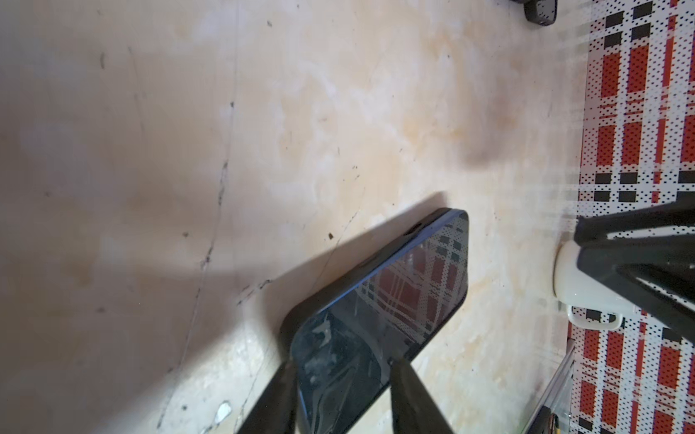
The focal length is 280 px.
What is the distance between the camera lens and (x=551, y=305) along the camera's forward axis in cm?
43.9

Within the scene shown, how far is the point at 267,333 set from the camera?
0.118 meters

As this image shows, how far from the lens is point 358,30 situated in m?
0.137

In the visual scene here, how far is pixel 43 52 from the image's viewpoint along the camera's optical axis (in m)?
0.070

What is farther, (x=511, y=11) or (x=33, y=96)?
(x=511, y=11)

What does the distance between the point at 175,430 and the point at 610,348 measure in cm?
75.0

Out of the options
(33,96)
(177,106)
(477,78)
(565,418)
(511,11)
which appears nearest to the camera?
(33,96)

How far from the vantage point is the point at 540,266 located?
0.382m

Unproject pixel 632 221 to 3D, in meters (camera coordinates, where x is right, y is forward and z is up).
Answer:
(0.162, 0.160, -0.002)

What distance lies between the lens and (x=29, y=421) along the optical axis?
0.073 meters

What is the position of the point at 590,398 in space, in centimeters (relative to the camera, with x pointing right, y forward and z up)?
(50.0, 58.0, -34.9)

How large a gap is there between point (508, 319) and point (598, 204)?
40.0cm

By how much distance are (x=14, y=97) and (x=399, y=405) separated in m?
0.125

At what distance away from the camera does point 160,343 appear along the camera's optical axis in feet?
0.301

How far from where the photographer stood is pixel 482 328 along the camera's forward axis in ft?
0.870

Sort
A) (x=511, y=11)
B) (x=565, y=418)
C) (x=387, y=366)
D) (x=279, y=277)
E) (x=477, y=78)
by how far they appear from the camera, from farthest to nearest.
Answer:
(x=565, y=418)
(x=511, y=11)
(x=477, y=78)
(x=387, y=366)
(x=279, y=277)

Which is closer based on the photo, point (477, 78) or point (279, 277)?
point (279, 277)

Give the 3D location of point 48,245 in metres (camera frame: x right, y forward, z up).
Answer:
(-0.079, 0.073, -0.007)

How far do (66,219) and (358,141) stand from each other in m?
0.113

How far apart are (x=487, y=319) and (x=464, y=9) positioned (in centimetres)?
24.9

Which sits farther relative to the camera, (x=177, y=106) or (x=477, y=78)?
(x=477, y=78)

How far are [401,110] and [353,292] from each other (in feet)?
0.329

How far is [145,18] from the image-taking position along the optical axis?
0.082 metres
